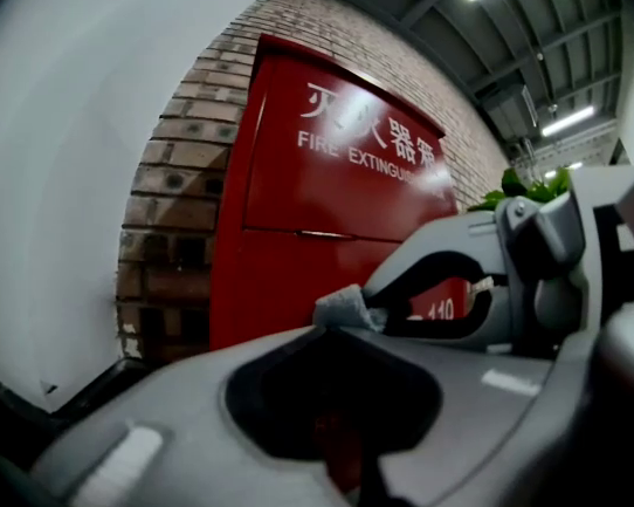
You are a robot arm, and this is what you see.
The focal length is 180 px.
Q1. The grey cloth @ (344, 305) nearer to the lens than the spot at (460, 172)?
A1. Yes.

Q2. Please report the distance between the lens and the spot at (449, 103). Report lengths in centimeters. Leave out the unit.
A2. 93.2

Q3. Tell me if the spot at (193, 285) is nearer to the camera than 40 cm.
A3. Yes.

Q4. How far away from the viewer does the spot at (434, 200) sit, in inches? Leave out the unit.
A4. 8.4

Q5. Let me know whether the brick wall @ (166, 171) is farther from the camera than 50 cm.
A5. No.

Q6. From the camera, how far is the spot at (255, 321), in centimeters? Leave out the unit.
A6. 11.2

